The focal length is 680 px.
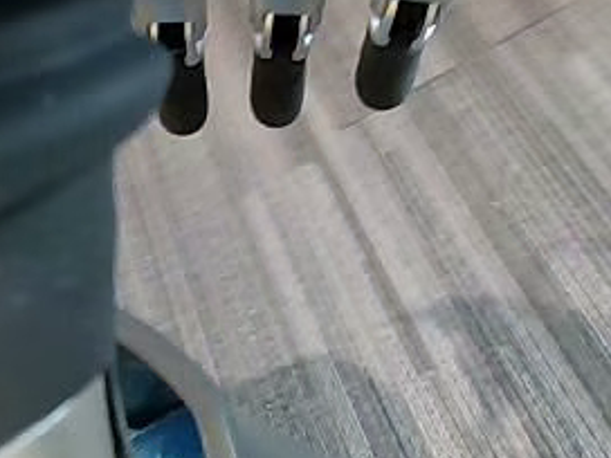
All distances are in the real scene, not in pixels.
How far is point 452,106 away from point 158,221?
31.8 cm

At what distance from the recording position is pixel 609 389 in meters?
0.536

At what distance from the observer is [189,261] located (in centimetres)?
68.4

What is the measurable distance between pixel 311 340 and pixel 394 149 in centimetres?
19.4

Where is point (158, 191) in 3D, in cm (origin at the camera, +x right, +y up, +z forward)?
(-15.8, 4.0, 72.1)

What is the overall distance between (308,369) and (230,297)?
0.340 feet

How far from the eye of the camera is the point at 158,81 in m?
0.069

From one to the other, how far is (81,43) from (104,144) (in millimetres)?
11

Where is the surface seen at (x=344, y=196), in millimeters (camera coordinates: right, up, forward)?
(37, 32, 651)

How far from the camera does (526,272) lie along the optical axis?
22.79 inches

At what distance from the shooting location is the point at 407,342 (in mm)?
591

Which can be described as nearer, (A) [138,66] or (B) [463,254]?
(A) [138,66]

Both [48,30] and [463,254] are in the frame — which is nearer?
[48,30]

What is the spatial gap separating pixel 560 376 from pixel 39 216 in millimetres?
542

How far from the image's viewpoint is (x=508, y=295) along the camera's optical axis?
0.577 m

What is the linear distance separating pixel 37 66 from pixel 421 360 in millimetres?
551

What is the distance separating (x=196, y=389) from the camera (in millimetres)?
280

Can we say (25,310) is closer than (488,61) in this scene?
Yes

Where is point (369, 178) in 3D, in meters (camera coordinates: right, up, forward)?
(0.060, 0.049, 0.650)

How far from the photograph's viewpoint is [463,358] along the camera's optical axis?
0.573 meters

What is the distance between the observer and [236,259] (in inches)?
26.27
